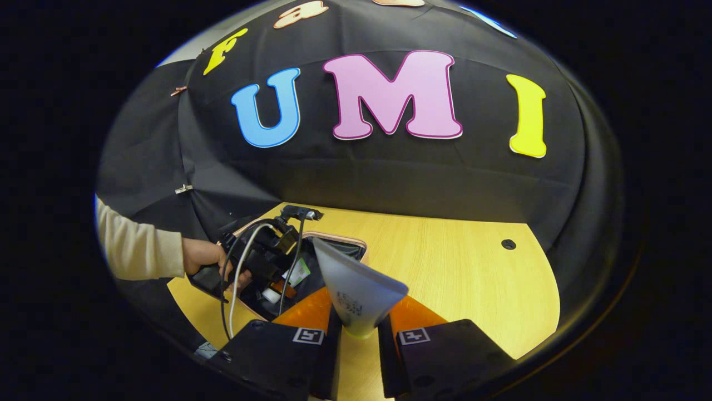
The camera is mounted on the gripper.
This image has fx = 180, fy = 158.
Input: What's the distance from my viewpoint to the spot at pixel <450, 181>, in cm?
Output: 48.4 centimeters
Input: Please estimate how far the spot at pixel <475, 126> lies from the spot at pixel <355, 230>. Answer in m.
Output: 0.530 meters
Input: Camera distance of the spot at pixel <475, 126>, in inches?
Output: 14.0 inches
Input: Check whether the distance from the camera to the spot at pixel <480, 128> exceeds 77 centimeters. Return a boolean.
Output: False
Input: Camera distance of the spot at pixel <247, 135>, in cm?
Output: 53.1 centimeters
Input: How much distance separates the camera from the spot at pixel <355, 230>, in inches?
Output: 23.6 inches
